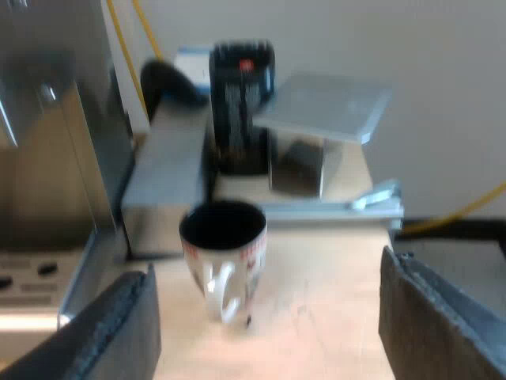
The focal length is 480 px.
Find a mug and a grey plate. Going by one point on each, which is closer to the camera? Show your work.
Mug: pixel (223, 253), depth ≈ 41.6 cm
Grey plate: pixel (324, 107), depth ≈ 58.7 cm
Compare the depths: 41.6 < 58.7
Answer: mug
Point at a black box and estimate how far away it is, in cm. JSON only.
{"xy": [241, 103], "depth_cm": 60.3}
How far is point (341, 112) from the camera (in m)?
0.575
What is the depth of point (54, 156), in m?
0.464
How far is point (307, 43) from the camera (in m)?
1.108
